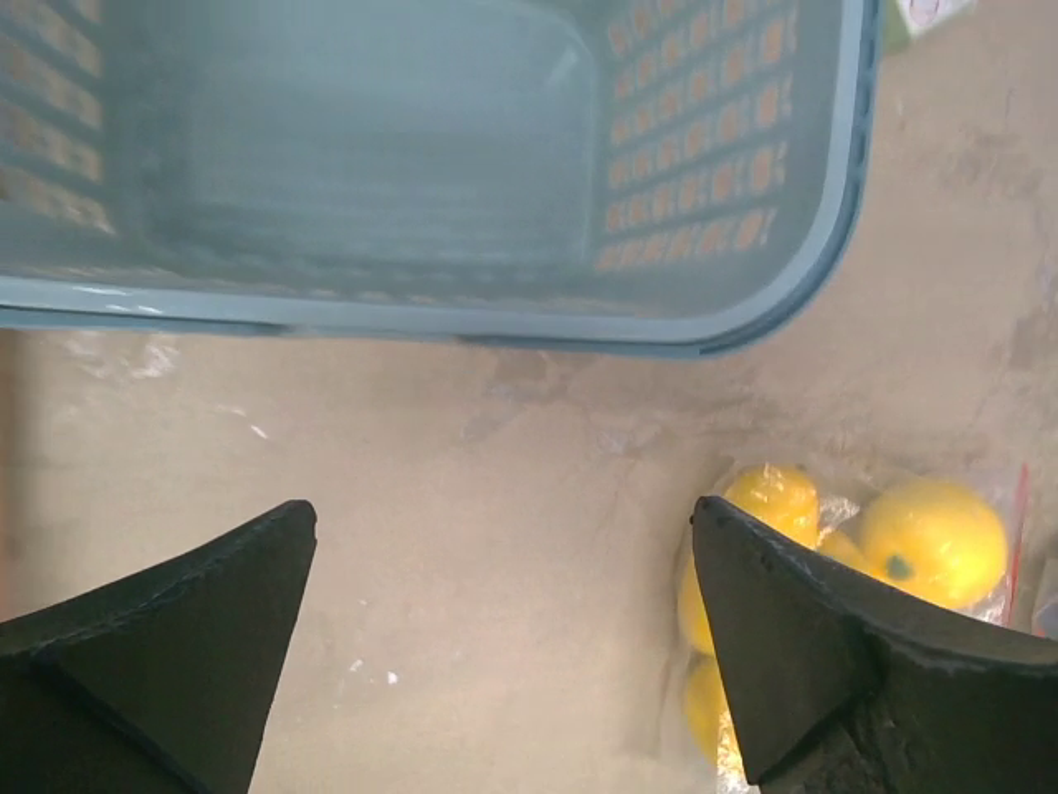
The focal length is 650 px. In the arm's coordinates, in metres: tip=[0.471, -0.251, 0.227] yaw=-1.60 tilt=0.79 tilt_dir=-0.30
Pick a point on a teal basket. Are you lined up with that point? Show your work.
Teal basket: at (574, 174)
Going straight down, the gripper lands at: (419, 417)
Error right in the picture ≈ 0.087 m
Error up in the picture ≈ 0.135 m
Picture right, in the arm's axes = (cos(yaw), sin(yaw)) = (cos(-1.60), sin(-1.60)) = (-0.029, -1.000)
Picture up, in the arm's axes = (-sin(yaw), cos(yaw)) = (1.000, -0.029)
Move = error right × picture right + error up × picture up = 0.087 × (-0.029, -1.000) + 0.135 × (1.000, -0.029) = (0.132, -0.091) m
Target = tip + move = (0.471, -0.251) + (0.132, -0.091) = (0.603, -0.342) m
Distance to move = √(0.132² + (-0.091)²) = 0.160 m
Lined up (within 0.02 m)? 0.160 ≥ 0.02, so no
